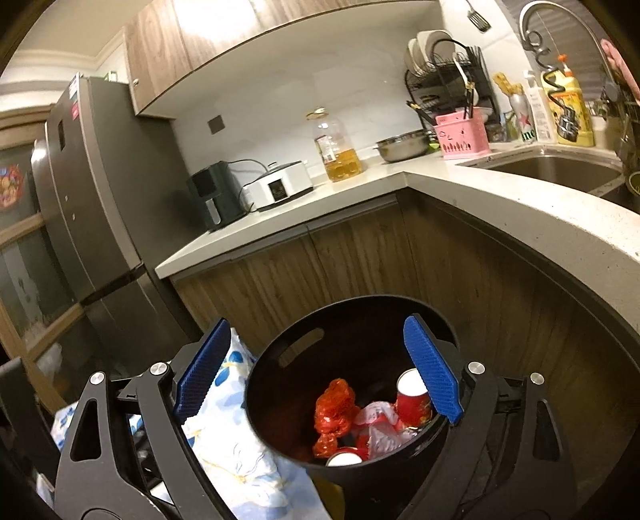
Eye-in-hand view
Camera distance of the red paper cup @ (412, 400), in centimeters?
26.2 cm.
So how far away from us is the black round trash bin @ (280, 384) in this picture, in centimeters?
28.2 cm.
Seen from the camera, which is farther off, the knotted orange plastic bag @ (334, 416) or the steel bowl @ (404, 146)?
The steel bowl.
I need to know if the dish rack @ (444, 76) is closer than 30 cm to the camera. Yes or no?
No.
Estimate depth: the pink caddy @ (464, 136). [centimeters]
51.4 cm.
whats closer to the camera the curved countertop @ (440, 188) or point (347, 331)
Point (347, 331).
